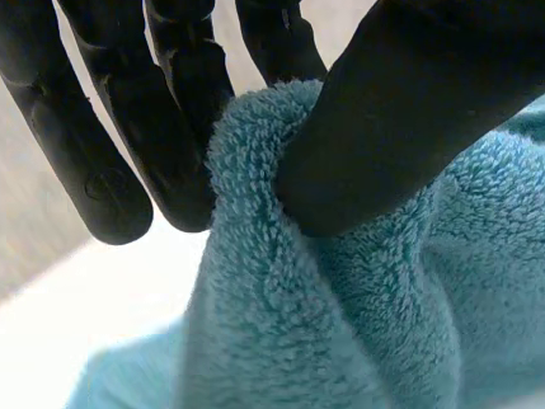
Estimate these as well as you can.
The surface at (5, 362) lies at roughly 20.0 inches from the camera.
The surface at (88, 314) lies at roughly 20.5 inches from the camera.
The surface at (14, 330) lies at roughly 22.3 inches from the camera.
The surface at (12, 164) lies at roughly 24.8 inches from the camera.
